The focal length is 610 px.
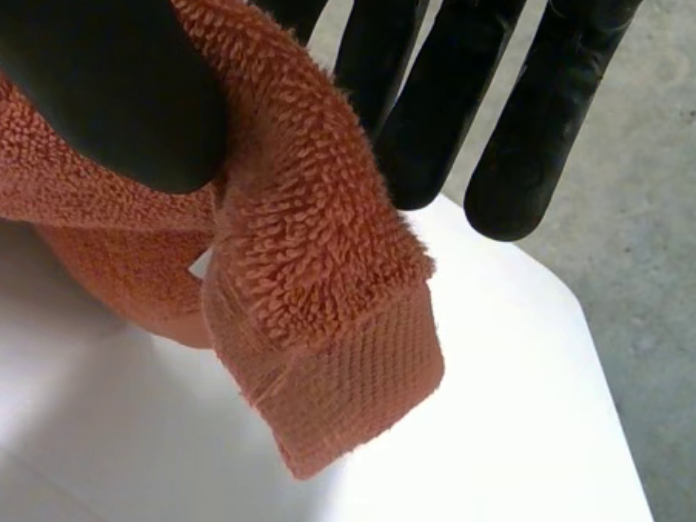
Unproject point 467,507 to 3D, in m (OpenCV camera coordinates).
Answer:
(0.053, 0.109, 0.279)

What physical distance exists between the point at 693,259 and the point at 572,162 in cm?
16.4

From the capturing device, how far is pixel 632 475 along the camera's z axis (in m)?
0.42

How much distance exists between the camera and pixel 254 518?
0.21 m

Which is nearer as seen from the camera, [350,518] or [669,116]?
[350,518]

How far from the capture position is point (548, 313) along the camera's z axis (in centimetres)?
55.8

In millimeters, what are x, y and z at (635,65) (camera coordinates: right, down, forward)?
(280, -192, 593)

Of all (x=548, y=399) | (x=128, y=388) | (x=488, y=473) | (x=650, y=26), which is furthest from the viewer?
(x=650, y=26)

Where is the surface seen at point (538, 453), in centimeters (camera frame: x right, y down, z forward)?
(10.7, 10.8, 35.4)

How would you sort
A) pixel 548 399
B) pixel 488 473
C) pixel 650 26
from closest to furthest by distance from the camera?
pixel 488 473, pixel 548 399, pixel 650 26

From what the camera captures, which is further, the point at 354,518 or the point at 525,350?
the point at 525,350

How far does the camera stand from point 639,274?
2.196 feet

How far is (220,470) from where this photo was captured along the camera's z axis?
21.5 centimetres

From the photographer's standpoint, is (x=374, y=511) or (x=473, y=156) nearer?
(x=374, y=511)

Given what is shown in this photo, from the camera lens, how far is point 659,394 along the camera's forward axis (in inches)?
28.10

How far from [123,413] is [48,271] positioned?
0.07m

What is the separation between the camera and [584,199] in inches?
25.62

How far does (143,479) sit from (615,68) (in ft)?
1.90

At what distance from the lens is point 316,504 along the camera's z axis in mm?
229

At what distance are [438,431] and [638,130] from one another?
0.45 meters

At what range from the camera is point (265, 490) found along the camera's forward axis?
0.722ft

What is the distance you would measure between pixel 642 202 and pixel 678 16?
0.18 m

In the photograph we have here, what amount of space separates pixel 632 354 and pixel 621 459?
0.32 metres
